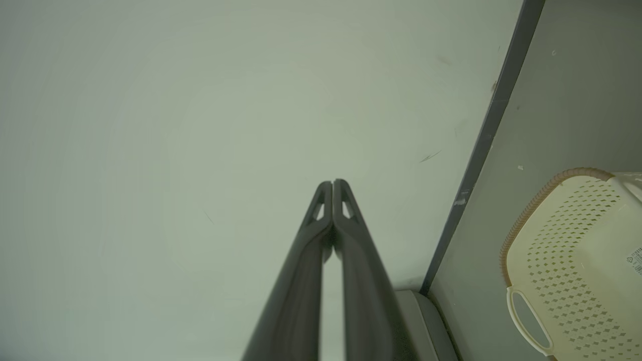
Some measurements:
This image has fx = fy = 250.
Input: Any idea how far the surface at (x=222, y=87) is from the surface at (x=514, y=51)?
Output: 573 mm
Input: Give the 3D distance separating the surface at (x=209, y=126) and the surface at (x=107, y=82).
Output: 178 mm
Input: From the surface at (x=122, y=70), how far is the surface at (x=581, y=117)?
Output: 757 mm
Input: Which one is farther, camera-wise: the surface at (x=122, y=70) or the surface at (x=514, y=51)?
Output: The surface at (x=514, y=51)
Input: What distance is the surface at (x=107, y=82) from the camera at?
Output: 411 mm
